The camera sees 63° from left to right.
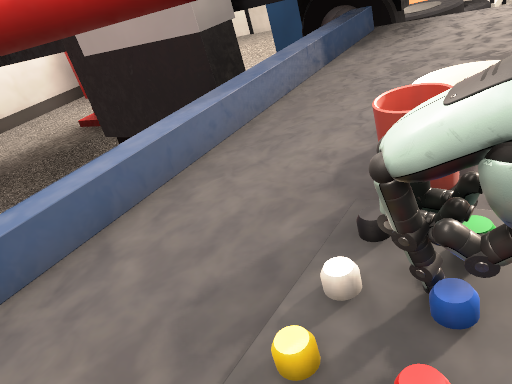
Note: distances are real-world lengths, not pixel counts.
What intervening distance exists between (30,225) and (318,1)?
271.1 cm

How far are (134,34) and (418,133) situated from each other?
1.347 metres

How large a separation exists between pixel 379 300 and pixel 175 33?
46.60 inches

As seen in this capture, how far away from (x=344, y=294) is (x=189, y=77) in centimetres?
117.2

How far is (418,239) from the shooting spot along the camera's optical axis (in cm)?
23.0

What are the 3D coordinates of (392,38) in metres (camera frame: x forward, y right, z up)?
(0.955, 0.312, 0.351)

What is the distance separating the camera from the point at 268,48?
6.298 m

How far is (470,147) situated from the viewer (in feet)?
0.591

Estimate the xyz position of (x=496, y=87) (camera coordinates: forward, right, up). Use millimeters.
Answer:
(175, 101, 44)

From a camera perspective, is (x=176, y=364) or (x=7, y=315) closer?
(x=176, y=364)

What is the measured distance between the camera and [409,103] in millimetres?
396

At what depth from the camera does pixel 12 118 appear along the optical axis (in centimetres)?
606.9

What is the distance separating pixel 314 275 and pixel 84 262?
25.9cm

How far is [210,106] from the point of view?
2.036 ft

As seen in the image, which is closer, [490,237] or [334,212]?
[490,237]

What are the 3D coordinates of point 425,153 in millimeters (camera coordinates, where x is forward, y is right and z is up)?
(193, 78, 18)

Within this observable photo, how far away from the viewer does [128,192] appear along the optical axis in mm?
515

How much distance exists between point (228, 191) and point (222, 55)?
0.909m

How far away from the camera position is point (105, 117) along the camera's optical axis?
1.698 metres

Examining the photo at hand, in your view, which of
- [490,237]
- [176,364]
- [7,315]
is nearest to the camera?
[490,237]

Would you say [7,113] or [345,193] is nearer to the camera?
[345,193]

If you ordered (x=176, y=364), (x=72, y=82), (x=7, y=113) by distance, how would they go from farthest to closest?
(x=72, y=82) > (x=7, y=113) > (x=176, y=364)

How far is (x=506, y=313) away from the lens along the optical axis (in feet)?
0.761
